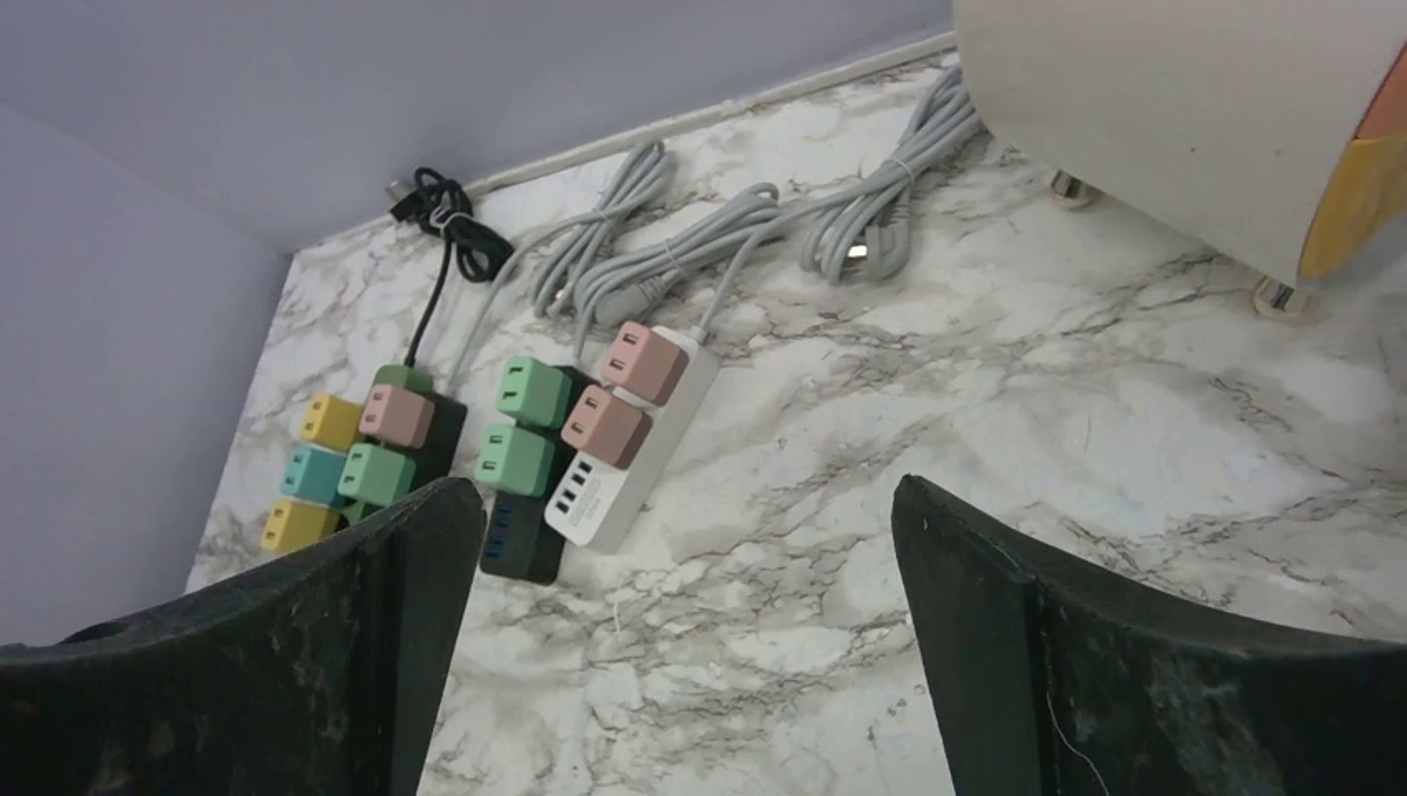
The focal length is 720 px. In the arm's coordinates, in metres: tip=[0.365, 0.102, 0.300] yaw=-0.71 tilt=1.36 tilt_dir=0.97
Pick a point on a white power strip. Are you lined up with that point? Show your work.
White power strip: at (598, 496)
Spot straight below the gripper: (949, 650)
Gap right in the picture ≈ -0.207 m
Gap up in the picture ≈ 0.109 m
Picture right, in the arm's axes = (cos(yaw), sin(yaw)) = (cos(-0.71), sin(-0.71)) = (0.758, -0.652)
Picture up, in the arm's axes = (-sin(yaw), cos(yaw)) = (0.652, 0.758)
Move = gap right × picture right + gap up × picture up = -0.207 × (0.758, -0.652) + 0.109 × (0.652, 0.758) = (-0.086, 0.218) m
New position = tip + move = (0.365, 0.102) + (-0.086, 0.218) = (0.279, 0.320) m
Distance to move = √((-0.086)² + 0.218²) = 0.234 m
Lined up (within 0.02 m)? 0.234 ≥ 0.02, so no
